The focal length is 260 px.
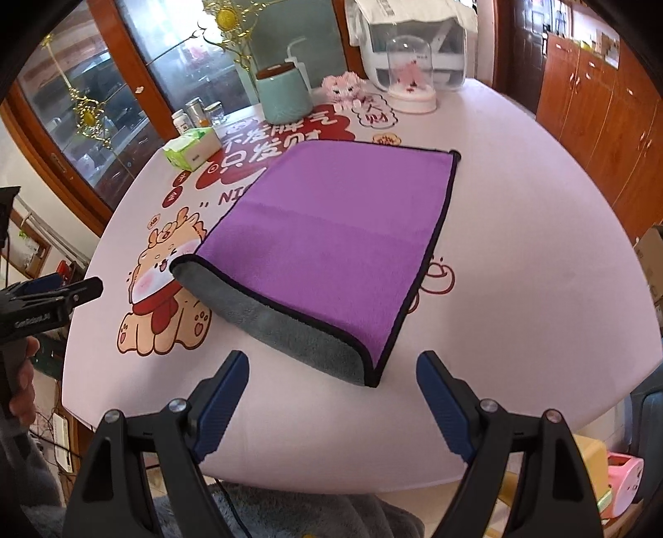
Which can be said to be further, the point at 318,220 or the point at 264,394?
the point at 318,220

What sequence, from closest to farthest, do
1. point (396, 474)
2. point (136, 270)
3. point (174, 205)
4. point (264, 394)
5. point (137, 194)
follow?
point (396, 474) → point (264, 394) → point (136, 270) → point (174, 205) → point (137, 194)

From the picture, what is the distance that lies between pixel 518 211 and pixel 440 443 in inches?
11.54

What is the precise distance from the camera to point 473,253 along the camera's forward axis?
0.813ft

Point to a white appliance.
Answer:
[410, 29]

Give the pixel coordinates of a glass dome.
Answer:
(410, 74)

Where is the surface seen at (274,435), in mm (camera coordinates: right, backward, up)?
(-54, -202, -140)

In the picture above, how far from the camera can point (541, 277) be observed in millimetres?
215

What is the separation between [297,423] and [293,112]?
1.810 feet

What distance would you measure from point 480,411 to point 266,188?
37.9 cm

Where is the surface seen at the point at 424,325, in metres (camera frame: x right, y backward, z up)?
(0.086, -0.224, -0.038)

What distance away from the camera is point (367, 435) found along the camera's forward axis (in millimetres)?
188

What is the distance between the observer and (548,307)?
0.654 ft

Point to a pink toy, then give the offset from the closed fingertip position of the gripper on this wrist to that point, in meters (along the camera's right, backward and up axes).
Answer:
(346, 84), offset (0.028, -0.283, 0.460)

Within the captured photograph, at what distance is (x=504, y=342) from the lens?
198 millimetres

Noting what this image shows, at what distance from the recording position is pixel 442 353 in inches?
8.22

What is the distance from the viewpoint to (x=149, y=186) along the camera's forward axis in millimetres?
513

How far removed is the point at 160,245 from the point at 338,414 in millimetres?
394

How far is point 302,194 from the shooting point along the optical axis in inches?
13.12

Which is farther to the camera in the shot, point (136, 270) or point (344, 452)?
point (136, 270)
